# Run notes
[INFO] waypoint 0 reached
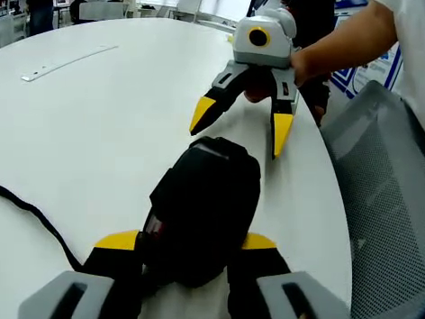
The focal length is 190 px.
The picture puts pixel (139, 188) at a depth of 0.16 m.
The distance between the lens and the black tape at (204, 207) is 0.07 m.
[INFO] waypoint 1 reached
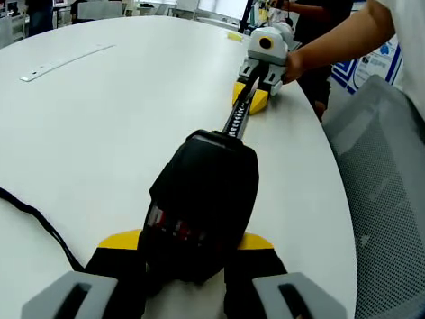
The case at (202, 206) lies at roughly 0.07 m from the camera.
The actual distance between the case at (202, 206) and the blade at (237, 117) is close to 0.21 m.
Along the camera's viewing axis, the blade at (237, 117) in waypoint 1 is 0.26 m out.
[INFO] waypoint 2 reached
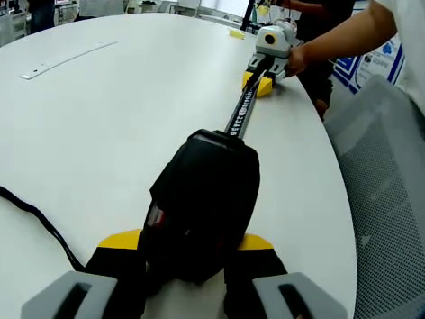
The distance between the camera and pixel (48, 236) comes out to 0.09 m.
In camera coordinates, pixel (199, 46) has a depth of 0.54 m.
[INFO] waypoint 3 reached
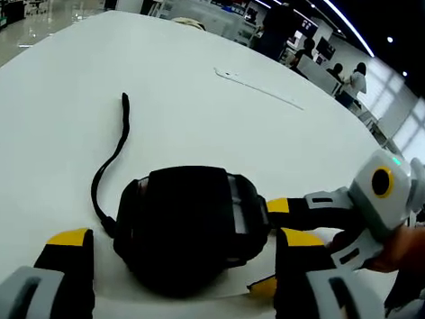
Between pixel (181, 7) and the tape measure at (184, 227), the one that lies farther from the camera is pixel (181, 7).
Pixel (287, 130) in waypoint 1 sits 0.30 m from the camera.
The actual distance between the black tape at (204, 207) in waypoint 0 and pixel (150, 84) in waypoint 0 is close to 0.29 m.
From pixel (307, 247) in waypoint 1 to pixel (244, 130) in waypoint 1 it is 0.17 m.
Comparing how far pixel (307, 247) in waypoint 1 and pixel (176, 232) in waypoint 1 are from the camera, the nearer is pixel (176, 232) in waypoint 1.
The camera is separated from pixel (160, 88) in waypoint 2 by 0.27 m.
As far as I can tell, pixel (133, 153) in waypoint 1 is 0.18 m from the camera.
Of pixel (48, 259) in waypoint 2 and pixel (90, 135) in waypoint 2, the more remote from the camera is pixel (90, 135) in waypoint 2.
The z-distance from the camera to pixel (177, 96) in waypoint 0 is 0.29 m.
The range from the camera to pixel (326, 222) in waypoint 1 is 0.18 m.
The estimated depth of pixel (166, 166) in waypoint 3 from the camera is 0.18 m.
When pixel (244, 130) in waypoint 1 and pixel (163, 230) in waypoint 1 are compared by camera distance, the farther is pixel (244, 130) in waypoint 1.
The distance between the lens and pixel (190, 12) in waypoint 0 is 4.13 m.
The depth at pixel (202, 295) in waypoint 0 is 0.11 m.
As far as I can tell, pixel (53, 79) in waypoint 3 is 0.19 m from the camera.
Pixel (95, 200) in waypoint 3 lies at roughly 0.12 m from the camera.
